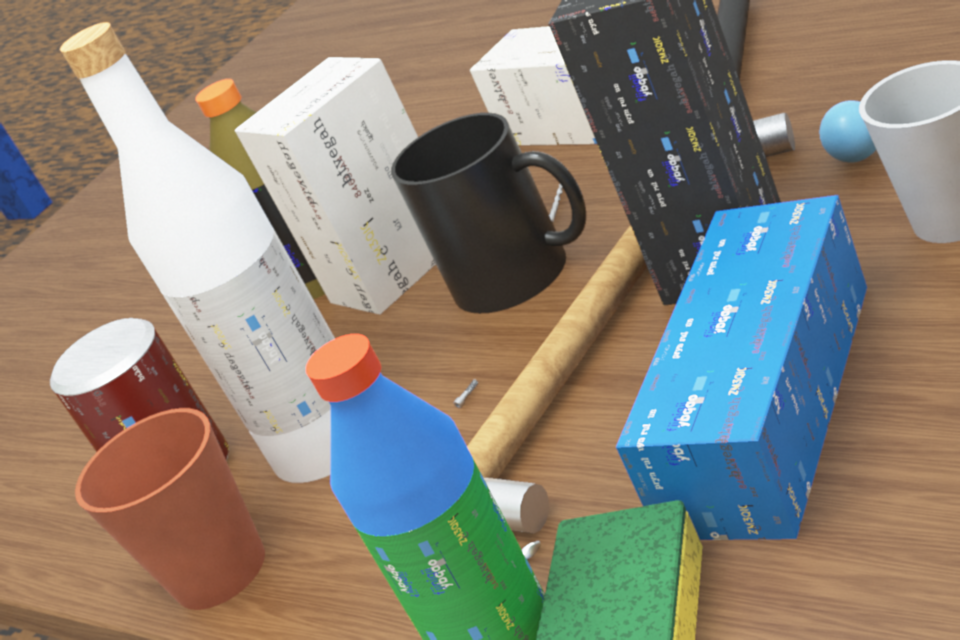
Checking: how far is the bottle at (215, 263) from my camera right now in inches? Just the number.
32.7

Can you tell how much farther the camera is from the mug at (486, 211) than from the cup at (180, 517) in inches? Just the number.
5.6

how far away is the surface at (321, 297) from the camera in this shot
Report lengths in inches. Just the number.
43.7

